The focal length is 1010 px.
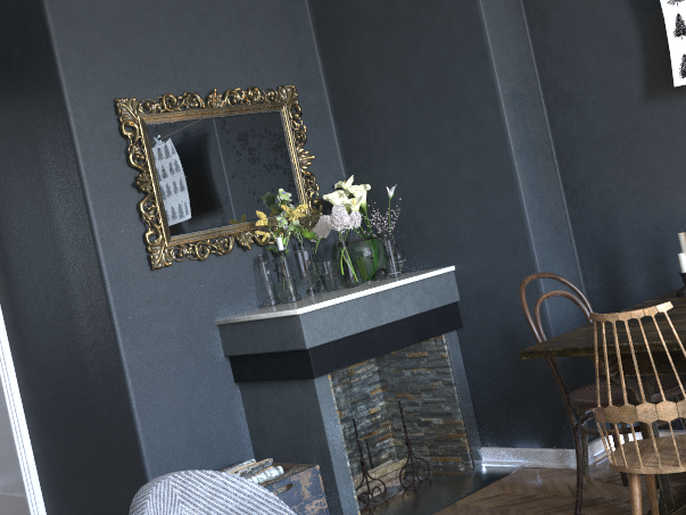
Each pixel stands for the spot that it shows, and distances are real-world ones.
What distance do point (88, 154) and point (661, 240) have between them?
2496mm

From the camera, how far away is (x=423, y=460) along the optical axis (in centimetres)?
508

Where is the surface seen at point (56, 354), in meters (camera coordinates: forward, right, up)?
(4.75, -1.35, -0.45)

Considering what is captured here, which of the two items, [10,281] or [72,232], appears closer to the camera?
[72,232]

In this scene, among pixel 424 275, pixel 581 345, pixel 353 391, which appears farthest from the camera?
pixel 353 391

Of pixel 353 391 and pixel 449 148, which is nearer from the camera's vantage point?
pixel 449 148

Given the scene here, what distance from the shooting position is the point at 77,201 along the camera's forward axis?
434 centimetres

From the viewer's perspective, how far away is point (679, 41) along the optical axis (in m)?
4.03

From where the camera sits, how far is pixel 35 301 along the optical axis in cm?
481

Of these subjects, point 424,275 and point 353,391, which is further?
point 353,391

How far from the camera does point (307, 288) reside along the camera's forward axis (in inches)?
189

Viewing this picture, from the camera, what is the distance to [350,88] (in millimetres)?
5142

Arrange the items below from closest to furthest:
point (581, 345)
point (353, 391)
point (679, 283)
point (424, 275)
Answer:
point (581, 345)
point (679, 283)
point (424, 275)
point (353, 391)

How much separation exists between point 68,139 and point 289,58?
4.35 ft

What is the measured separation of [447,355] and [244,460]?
3.54ft

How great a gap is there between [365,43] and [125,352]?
193 cm

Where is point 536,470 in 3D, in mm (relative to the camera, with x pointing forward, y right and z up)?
(4600, 877, -964)

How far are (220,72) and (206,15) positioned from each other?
28cm

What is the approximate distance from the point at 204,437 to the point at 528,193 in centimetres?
181

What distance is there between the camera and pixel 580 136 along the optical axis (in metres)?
4.55

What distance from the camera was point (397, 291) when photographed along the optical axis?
4.59 meters

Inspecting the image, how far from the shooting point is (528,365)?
15.2ft

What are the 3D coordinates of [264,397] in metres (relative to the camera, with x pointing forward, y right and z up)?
(4.55, -0.35, -0.63)
